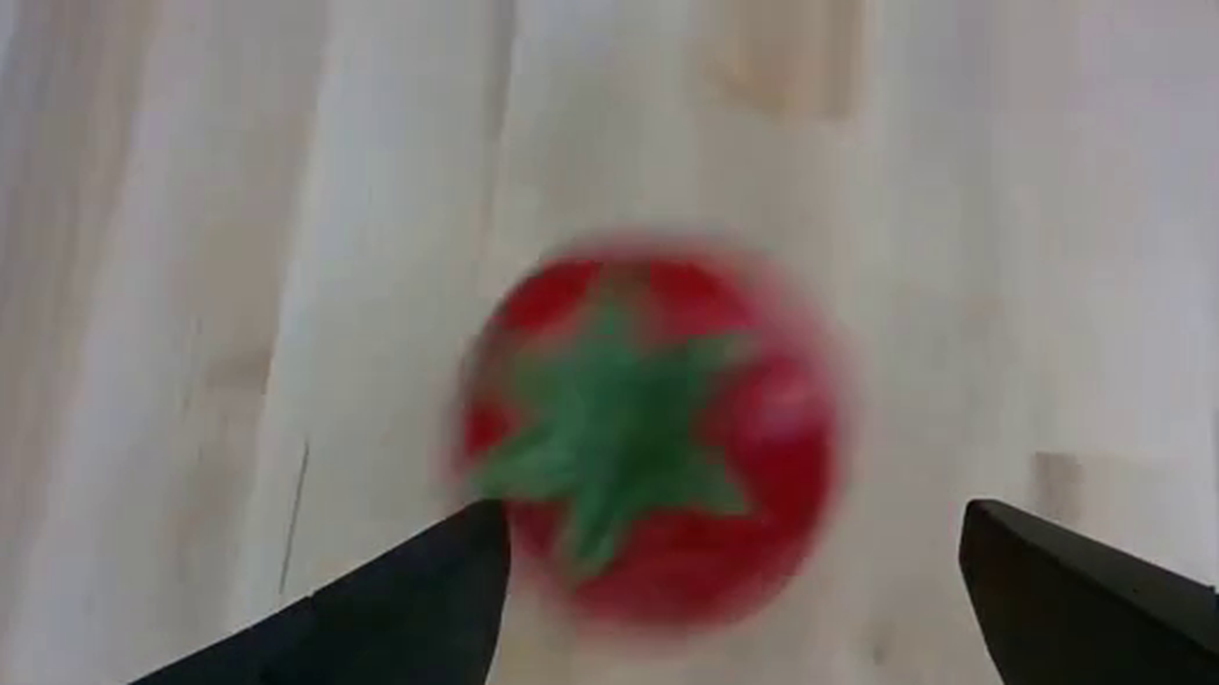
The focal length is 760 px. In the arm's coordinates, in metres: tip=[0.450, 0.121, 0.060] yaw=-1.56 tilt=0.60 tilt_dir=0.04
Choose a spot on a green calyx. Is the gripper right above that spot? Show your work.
Green calyx: at (607, 453)
Where the gripper would land: (754, 546)
Gap right in the image ~ -0.022 m
Gap up in the image ~ 0.013 m
Image right, in the arm's axes = (cos(yaw), sin(yaw)) = (cos(-1.56), sin(-1.56)) = (0.011, -1.000)
Image up, in the arm's axes = (-sin(yaw), cos(yaw)) = (1.000, 0.011)
Move = gap right * image right + gap up * image up = -0.022 * (0.011, -1.000) + 0.013 * (1.000, 0.011) = (0.013, 0.022) m
Goal = tip + move = (0.450, 0.121) + (0.013, 0.022) = (0.463, 0.143) m
Distance to move = sqrt(0.013**2 + 0.022**2) = 0.026 m
Lined up (within 0.02 m)? 0.026 >= 0.02, so no
